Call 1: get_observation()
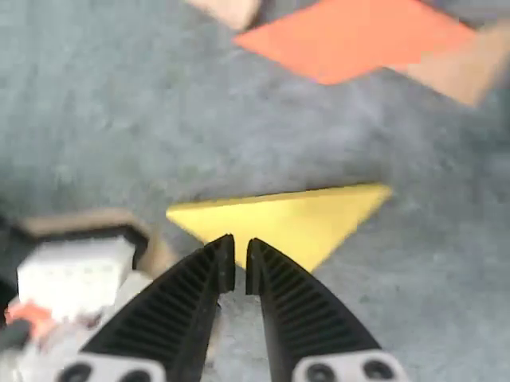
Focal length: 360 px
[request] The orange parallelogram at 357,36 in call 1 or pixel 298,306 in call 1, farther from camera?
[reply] orange parallelogram at 357,36 in call 1
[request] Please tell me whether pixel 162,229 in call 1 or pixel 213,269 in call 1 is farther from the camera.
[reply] pixel 162,229 in call 1
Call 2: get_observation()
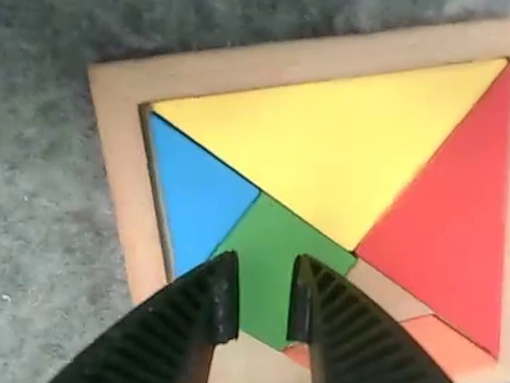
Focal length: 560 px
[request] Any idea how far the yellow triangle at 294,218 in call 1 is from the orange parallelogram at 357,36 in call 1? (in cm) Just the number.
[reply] 7.7
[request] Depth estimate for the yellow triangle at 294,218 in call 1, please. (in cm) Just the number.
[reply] 15.8
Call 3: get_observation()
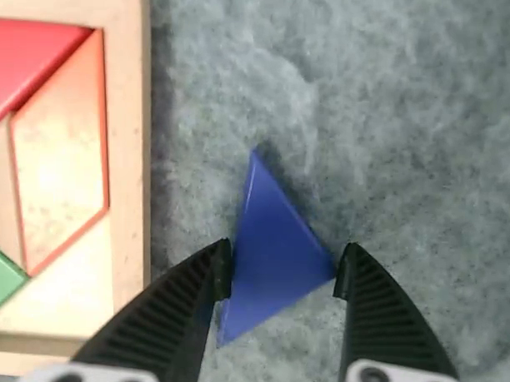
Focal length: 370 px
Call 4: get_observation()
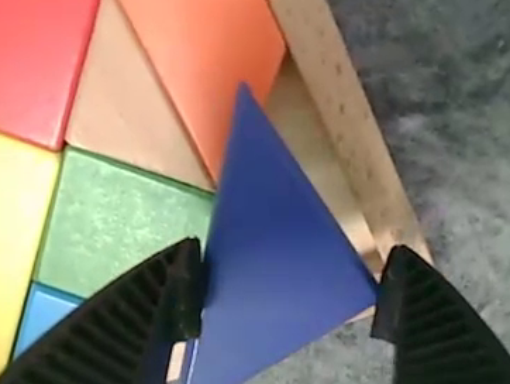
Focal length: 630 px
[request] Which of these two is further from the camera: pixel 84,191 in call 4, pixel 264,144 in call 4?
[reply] pixel 84,191 in call 4
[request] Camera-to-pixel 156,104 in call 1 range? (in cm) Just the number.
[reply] 14.1
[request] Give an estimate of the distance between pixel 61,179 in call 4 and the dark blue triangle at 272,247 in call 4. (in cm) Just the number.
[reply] 5.0
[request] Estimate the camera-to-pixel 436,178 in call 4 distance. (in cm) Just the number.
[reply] 13.6
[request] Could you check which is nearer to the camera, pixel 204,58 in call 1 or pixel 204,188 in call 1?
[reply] pixel 204,58 in call 1
